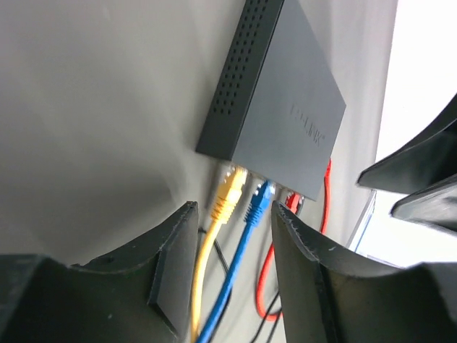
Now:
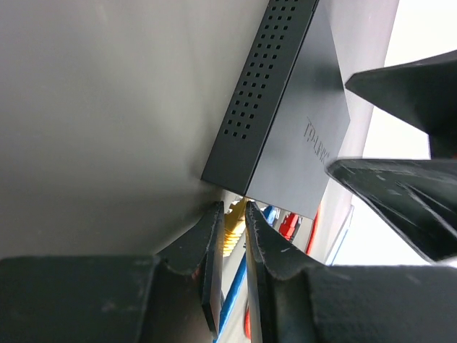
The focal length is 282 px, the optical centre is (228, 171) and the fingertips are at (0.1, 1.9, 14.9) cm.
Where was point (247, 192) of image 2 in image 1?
[232, 157]
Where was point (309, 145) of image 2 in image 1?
[299, 124]
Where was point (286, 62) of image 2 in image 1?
[262, 45]
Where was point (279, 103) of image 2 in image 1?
[257, 81]
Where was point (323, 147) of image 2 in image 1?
[316, 128]
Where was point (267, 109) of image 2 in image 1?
[247, 87]
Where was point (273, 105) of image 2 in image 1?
[252, 83]
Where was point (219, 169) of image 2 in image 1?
[210, 141]
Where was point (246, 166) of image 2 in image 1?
[231, 136]
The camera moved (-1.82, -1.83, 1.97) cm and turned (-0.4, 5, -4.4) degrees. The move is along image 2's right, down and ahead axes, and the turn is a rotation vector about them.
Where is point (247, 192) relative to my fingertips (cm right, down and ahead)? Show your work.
Match in image 1: (232, 157)
Lens distortion: small
Corrected for the turn = (232, 157) rotated by (0.4, -5, 4.4) degrees = (209, 154)
Shift in x = 209 - 247 = -38 px
Pixels from centre = 209 - 228 = -19 px
Depth = (focal length * move right - pixels from centre * move ahead) / shift = (282 * (-1.82) - (-19) * 1.97) / (-38) = (-513.24 - (-37.43)) / (-38) = -475.81 / (-38) = 12.5 cm
Right of the camera = (x - centre x) * depth / focal length = (247 - 228) * 12.5 / 282 = 0.8 cm
Down from the camera = (y - centre y) * depth / focal length = (192 - 171) * 12.5 / 282 = 0.9 cm
From the fingertips = (right, down, depth) - fingertips = (0.8, 0.9, 12.5) - (0.1, 1.9, 14.9) = (0.7, -1.0, -2.4) cm
Would the fingertips close on that exact spot? no
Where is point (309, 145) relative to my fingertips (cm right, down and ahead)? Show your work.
Match in image 1: (299, 124)
Lens distortion: small
Corrected for the turn = (299, 124) rotated by (0.4, -5, 4.4) degrees = (277, 127)
Shift in x = 277 - 309 = -32 px
Pixels from centre = 277 - 228 = 49 px
Depth = (focal length * move right - pixels from centre * move ahead) / shift = (282 * (-1.82) - 49 * 1.97) / (-32) = (-513.24 - 96.53) / (-32) = -609.77 / (-32) = 19.1 cm
Right of the camera = (x - centre x) * depth / focal length = (309 - 228) * 19.1 / 282 = 5.5 cm
Down from the camera = (y - centre y) * depth / focal length = (145 - 171) * 19.1 / 282 = -1.8 cm
From the fingertips = (right, down, depth) - fingertips = (5.5, -1.8, 19.1) - (0.1, 1.9, 14.9) = (5.4, -3.7, 4.2) cm
Would the fingertips close on that exact spot? no
